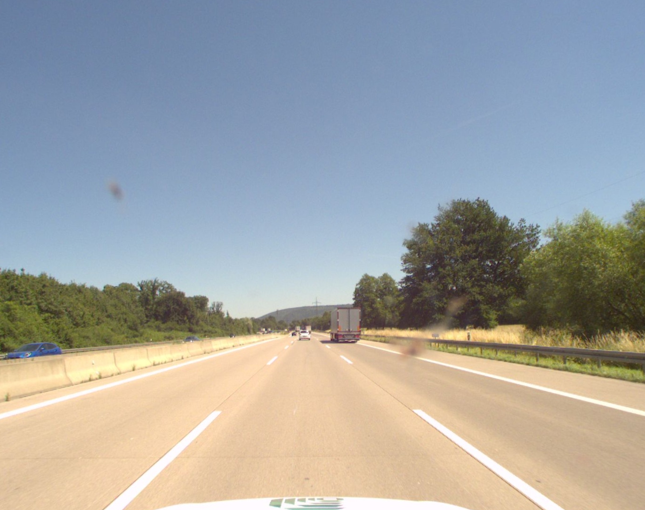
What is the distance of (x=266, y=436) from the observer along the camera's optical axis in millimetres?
6138

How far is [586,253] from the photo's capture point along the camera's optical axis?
27.6 metres

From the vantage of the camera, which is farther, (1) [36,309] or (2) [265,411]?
(1) [36,309]

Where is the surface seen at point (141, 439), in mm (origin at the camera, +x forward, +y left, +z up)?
(6036, 2562, -2569)

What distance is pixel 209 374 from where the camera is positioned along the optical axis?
15.5 metres

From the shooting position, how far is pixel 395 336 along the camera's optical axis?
47.9 m

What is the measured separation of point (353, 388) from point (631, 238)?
20.4 metres

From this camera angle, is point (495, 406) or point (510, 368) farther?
point (510, 368)

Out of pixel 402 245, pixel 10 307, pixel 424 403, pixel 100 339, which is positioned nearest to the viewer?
pixel 424 403

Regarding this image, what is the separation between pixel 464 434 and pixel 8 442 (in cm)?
639

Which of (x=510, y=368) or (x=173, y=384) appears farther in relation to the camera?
(x=510, y=368)

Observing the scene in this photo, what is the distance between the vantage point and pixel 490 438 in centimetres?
595

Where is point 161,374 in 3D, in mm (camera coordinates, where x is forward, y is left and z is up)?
(15856, 5847, -4263)

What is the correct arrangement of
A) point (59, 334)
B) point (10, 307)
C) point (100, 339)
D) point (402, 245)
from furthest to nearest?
1. point (402, 245)
2. point (100, 339)
3. point (59, 334)
4. point (10, 307)

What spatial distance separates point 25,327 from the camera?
4612cm

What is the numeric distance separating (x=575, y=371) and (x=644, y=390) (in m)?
4.75

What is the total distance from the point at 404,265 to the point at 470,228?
10.3 meters

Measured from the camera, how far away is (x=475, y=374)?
14.6 metres

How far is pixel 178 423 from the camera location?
711 cm

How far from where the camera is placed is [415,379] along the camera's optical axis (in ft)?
43.9

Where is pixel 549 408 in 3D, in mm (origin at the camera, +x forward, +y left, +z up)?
(8283, -4162, -2797)

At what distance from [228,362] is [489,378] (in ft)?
41.5

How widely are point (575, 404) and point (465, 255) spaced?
2385 inches
